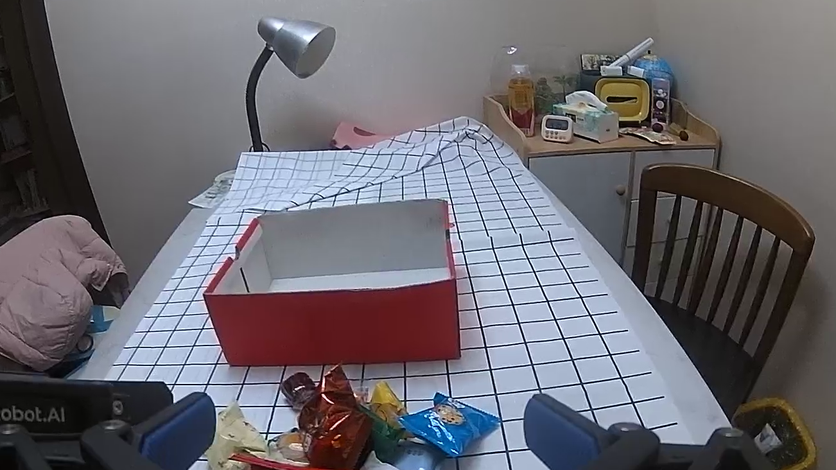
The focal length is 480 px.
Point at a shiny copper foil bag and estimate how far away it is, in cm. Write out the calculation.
Position in the image: (337, 429)
Endpoints: (305, 441), (360, 409)
Size in the image = sqrt((360 - 305)**2 + (441 - 409)**2) = 64 px
Actual size ~ 5.4 cm
Distance from the camera = focal length * actual size / size in the image = 480 * 5.4 / 64 = 40.5 cm
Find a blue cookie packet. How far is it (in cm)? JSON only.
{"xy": [451, 424], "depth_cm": 40.1}
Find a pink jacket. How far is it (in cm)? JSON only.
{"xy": [23, 304], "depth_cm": 96.9}
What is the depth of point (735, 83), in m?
0.885
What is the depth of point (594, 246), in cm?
69.8
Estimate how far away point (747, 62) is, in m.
0.813
